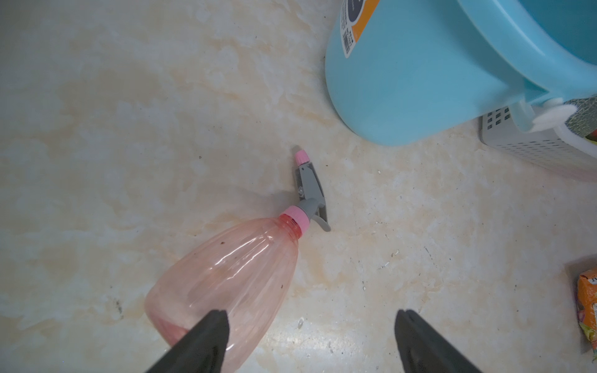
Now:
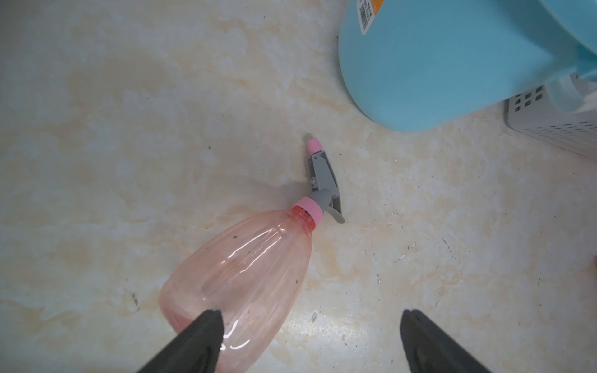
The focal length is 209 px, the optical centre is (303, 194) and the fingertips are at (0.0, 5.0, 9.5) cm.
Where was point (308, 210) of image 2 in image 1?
[295, 219]
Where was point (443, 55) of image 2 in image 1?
[415, 79]
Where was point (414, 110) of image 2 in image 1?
[394, 126]
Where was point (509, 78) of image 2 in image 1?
[473, 102]
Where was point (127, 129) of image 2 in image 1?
[119, 138]
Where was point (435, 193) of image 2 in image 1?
[417, 203]
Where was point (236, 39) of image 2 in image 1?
[228, 56]
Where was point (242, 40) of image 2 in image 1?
[234, 58]
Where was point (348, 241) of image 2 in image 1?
[334, 249]
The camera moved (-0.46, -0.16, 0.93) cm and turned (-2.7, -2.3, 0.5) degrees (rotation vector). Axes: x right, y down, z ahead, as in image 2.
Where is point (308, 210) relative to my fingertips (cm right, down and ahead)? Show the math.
Match in image 1: (295, 219)
Lens distortion: small
Without the rotation = (295, 219) rotated by (2.7, 2.3, -0.5) degrees = (304, 209)
Parallax in x = 304 - 308 = -4 px, too small to triangulate
Depth ≈ 19.5 cm
Right of the camera = (x - centre x) * depth / focal length = (308 - 303) * 19.5 / 209 = 0.5 cm
Down from the camera = (y - centre y) * depth / focal length = (210 - 194) * 19.5 / 209 = 1.5 cm
Offset = (right, down, depth) - fingertips = (0.5, 1.5, 19.5) - (0.0, 5.0, 9.5) = (0.5, -3.5, 10.0) cm
Would the fingertips close on that exact spot? no
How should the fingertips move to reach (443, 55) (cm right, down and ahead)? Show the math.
Match in image 1: (415, 79)
Lens distortion: small
Without the rotation = (415, 79) rotated by (2.7, 2.3, -0.5) degrees = (428, 62)
Parallax in x = 428 - 443 = -15 px
Pixels from centre = 428 - 303 = 125 px
Depth = (focal length * move right - pixels from centre * move ahead) / parallax = (209 * (-0.46) - 125 * 0.93) / (-15) = (-96.14 - 116.25) / (-15) = -212.39 / (-15) = 14.2 cm
Right of the camera ≈ 9.5 cm
Down from the camera ≈ -8.9 cm
Offset = (right, down, depth) - fingertips = (9.5, -8.9, 14.2) - (0.0, 5.0, 9.5) = (9.5, -13.9, 4.7) cm
Would the fingertips close on that exact spot? no
